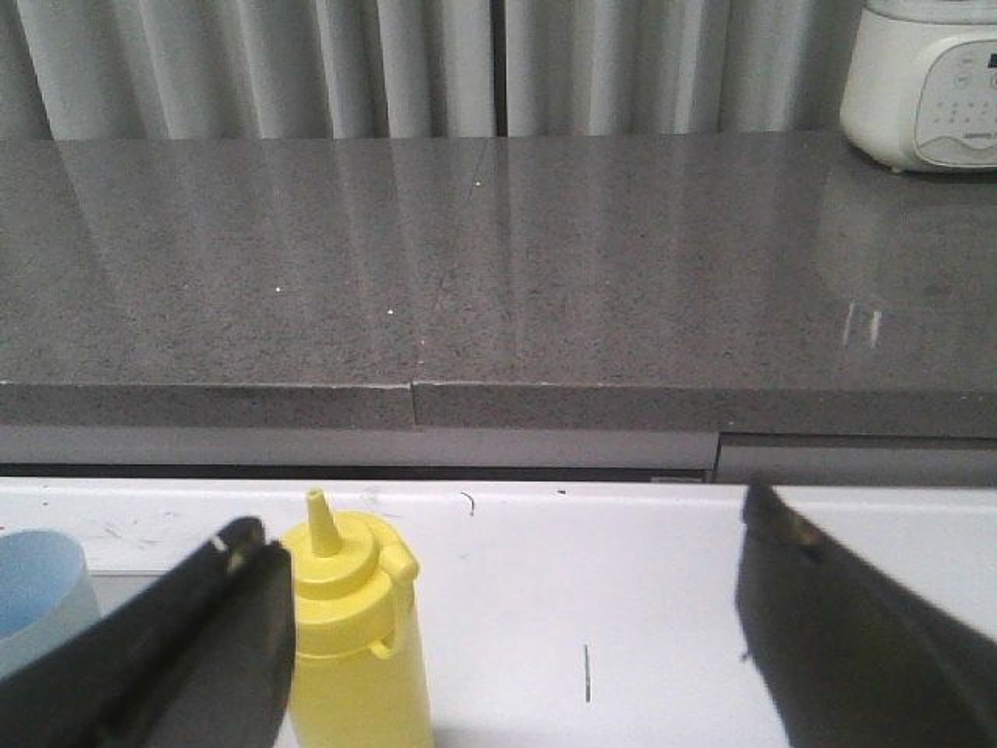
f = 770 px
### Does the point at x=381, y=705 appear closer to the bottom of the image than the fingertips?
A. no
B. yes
B

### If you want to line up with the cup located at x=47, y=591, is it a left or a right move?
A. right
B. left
B

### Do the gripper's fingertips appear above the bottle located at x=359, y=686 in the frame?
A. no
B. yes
B

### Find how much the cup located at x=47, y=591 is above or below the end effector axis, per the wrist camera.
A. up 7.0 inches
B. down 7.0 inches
B

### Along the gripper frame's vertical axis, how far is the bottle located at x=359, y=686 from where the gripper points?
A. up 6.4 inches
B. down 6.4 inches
B

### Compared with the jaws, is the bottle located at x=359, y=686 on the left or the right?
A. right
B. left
B

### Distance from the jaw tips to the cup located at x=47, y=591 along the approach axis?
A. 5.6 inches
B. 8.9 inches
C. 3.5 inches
B

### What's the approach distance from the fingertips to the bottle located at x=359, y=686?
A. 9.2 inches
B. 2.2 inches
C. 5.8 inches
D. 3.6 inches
C

